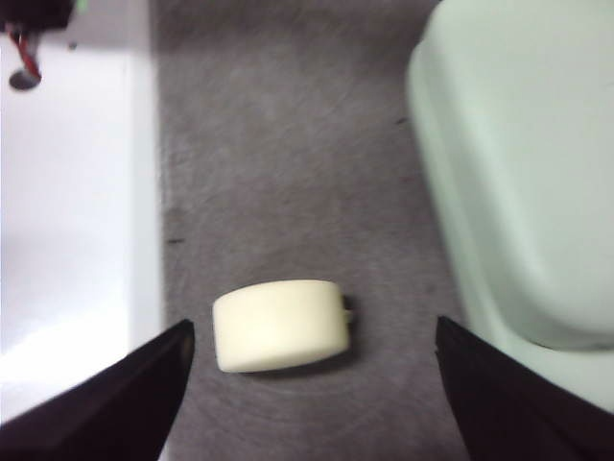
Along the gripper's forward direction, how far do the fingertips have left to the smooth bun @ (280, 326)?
6 cm
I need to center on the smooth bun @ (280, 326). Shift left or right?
left
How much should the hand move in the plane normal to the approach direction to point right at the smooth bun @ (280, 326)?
left by 2 cm; down by 4 cm
